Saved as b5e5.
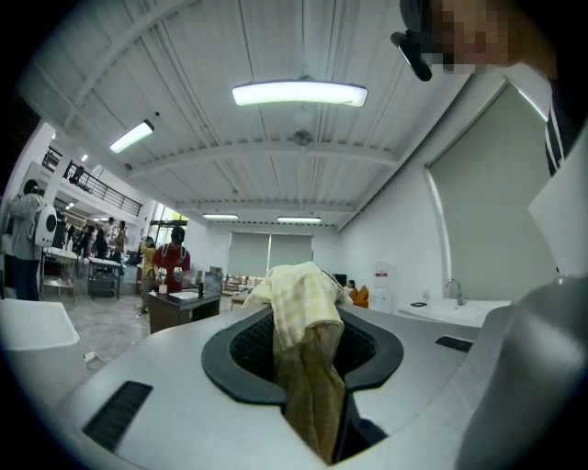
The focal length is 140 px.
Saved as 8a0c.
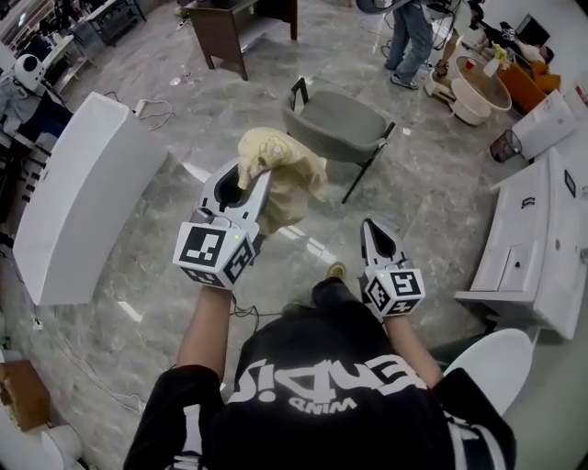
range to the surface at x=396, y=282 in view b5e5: 1.9 metres
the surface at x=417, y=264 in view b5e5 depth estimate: 1.5 metres
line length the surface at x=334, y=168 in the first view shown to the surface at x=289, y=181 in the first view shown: 0.9 metres
